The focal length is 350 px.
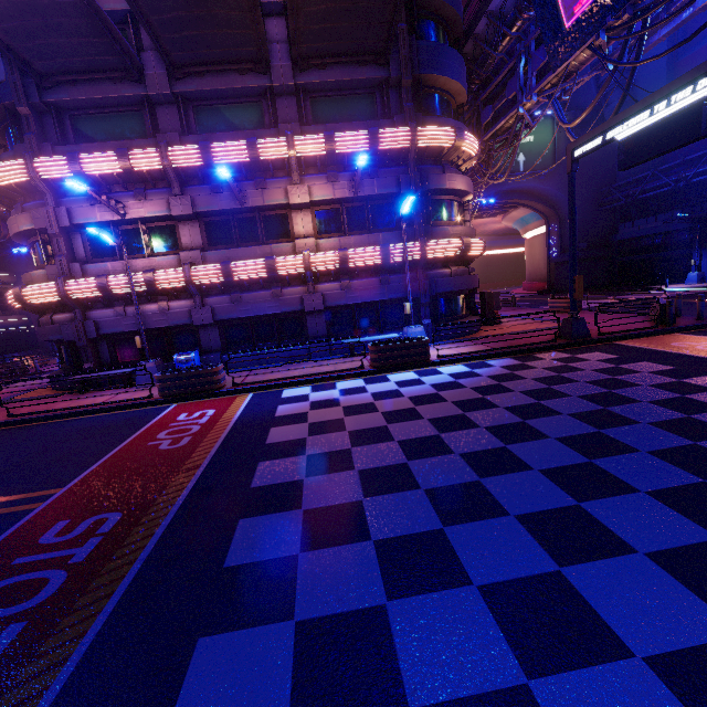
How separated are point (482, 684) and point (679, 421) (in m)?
6.47

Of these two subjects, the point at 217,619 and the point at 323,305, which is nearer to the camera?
the point at 217,619

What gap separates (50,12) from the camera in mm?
11211

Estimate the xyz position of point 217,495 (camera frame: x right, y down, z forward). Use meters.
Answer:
(-2.28, 2.37, 5.90)

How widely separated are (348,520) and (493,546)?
1.84 metres

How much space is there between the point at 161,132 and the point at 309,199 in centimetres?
675

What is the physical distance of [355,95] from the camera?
15.8 metres

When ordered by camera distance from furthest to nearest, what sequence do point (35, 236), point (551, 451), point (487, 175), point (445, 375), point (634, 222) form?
point (634, 222) > point (487, 175) > point (35, 236) > point (445, 375) > point (551, 451)

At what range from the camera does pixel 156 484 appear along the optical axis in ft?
21.5

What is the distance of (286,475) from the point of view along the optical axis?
6289 mm

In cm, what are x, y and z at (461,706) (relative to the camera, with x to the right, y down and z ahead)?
(79, 258, 258)

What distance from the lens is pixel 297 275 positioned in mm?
15898

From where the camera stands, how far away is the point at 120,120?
49.3 ft

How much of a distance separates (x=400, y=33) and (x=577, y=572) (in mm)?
19099

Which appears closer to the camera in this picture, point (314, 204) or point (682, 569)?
point (682, 569)

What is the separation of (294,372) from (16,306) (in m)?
13.3

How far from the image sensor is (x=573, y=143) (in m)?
12.7

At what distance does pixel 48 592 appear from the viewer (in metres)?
4.18

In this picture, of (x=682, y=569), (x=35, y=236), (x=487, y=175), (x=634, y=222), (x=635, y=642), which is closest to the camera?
(x=635, y=642)

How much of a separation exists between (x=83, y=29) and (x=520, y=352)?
19.0m

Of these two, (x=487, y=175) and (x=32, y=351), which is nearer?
(x=487, y=175)

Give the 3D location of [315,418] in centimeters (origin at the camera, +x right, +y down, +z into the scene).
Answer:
(-98, 166, 908)

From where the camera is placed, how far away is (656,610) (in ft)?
10.2
